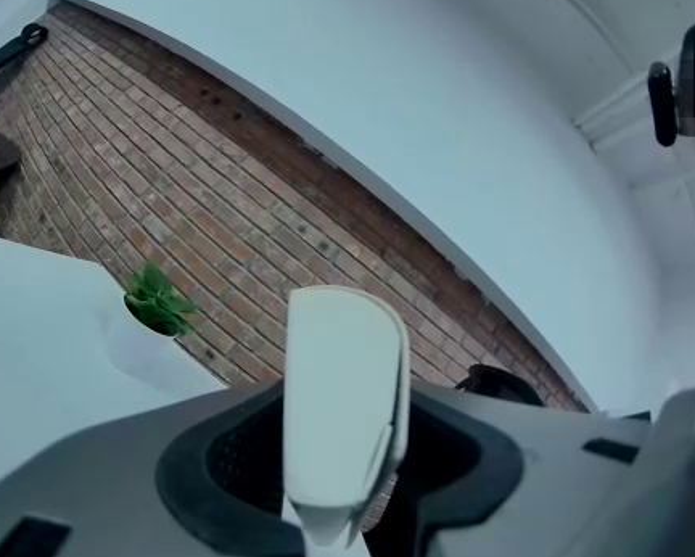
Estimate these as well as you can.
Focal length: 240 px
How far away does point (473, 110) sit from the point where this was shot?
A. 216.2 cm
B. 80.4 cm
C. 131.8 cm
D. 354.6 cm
B. 80.4 cm
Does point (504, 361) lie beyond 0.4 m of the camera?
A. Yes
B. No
A. Yes
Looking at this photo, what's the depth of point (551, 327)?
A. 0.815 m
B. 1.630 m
A. 0.815 m
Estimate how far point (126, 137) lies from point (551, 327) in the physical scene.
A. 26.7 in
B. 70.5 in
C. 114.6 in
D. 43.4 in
B. 70.5 in
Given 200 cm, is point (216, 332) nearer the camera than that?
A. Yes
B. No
A. Yes
